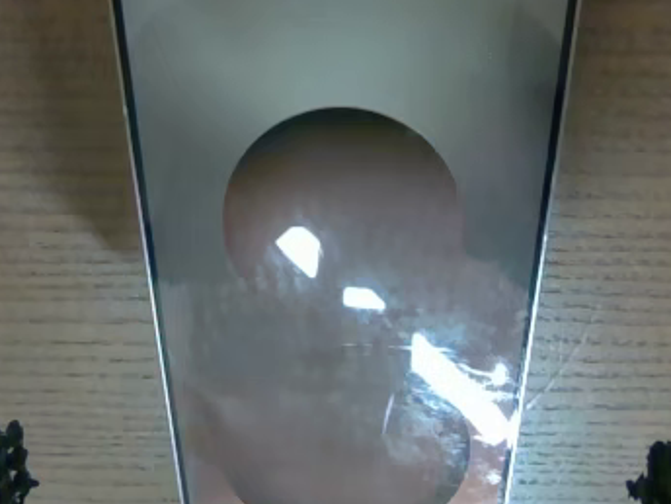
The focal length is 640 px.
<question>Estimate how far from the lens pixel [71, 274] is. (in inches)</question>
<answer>5.3 in</answer>
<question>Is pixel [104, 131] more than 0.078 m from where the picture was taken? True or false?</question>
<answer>True</answer>
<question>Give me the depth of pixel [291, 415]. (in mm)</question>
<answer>139 mm</answer>
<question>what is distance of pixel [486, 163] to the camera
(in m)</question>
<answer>0.114 m</answer>
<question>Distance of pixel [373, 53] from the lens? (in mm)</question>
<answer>107 mm</answer>
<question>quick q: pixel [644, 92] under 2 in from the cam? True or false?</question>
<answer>False</answer>
